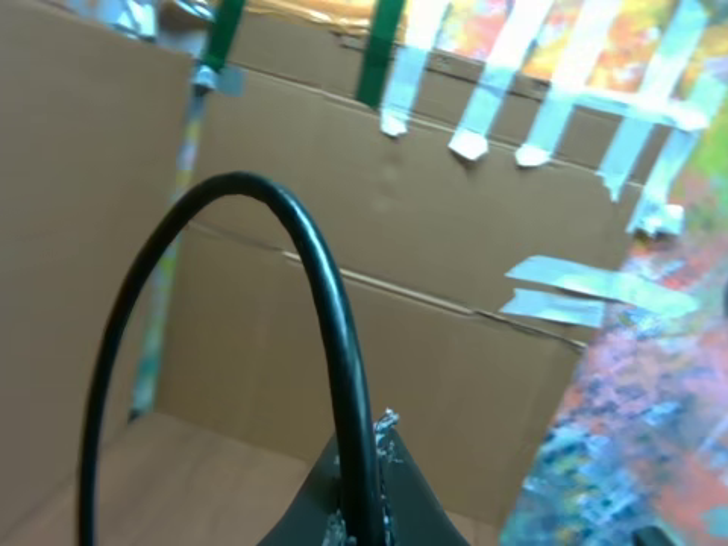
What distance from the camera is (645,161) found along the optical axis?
33.07 inches

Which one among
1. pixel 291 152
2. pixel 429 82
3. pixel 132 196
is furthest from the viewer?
pixel 291 152

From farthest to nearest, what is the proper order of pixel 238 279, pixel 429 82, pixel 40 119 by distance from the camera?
pixel 238 279, pixel 429 82, pixel 40 119

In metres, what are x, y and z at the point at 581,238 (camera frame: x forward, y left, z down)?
(0.886, -0.395, -0.062)

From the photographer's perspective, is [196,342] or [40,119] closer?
[40,119]

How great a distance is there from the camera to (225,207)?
97.2 cm

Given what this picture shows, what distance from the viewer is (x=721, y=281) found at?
866 millimetres

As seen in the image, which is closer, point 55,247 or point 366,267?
point 55,247

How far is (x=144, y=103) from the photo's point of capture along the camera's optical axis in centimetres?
75.9

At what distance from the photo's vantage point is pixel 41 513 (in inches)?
31.45

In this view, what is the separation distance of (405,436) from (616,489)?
44.2cm

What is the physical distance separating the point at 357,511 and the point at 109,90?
0.748 m

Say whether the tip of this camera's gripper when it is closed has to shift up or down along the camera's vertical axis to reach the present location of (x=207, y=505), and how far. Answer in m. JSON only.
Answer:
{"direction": "down", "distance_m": 0.390}

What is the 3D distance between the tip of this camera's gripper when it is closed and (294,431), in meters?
1.028

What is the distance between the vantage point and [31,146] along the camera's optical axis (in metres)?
0.572

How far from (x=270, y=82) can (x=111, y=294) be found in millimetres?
465

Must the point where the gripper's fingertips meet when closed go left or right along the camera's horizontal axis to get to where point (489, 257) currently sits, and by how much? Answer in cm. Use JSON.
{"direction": "right", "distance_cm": 23.4}

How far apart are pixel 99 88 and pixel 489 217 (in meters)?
0.646

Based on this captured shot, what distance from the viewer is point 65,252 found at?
688 millimetres

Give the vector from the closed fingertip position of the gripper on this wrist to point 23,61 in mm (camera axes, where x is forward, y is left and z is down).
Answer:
(430, 362, -259)

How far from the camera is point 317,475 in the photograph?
7.1cm

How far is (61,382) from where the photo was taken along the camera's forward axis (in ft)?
2.542

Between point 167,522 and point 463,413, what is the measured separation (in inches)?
22.80

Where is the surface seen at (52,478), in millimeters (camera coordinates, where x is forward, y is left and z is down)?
(829, 523, 346)

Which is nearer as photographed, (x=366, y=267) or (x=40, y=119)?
(x=40, y=119)

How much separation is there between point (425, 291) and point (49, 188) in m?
0.629

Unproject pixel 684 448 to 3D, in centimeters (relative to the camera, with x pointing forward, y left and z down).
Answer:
(94.6, -62.9, 34.4)
